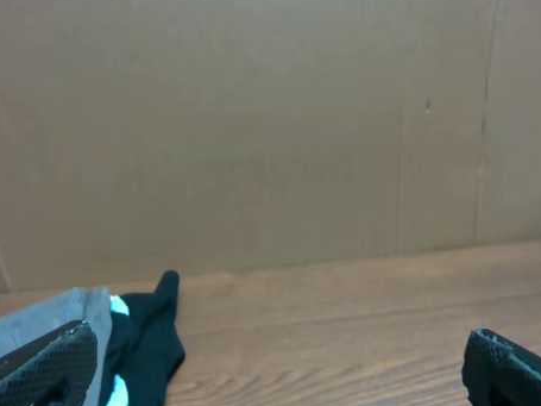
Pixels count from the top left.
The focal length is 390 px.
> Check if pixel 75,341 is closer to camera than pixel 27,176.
yes
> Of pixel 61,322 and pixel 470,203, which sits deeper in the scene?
pixel 470,203
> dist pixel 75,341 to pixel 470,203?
0.691 m
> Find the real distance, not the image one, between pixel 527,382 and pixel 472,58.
0.626 m
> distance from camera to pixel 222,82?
0.569 m
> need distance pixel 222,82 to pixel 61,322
0.387 m
